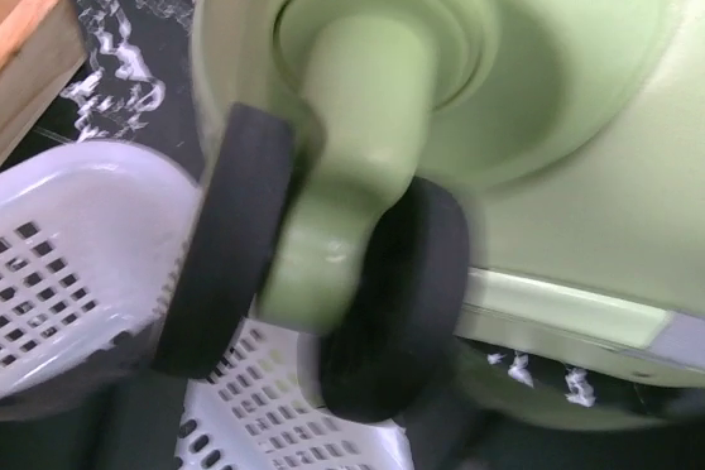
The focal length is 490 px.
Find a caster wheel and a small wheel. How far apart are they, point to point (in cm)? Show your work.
Caster wheel: pixel (229, 254), depth ≈ 7.6 cm
Small wheel: pixel (392, 348), depth ≈ 8.7 cm
Difference in the image plane ≈ 3.2 cm
Depth difference = 8.7 − 7.6 = 1.1 cm
Distance = √(difference in the image plane² + depth difference²) = √(3.2² + 1.1²) = 3.4 cm
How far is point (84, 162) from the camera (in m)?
0.174
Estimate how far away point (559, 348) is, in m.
0.215
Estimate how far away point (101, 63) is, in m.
0.302
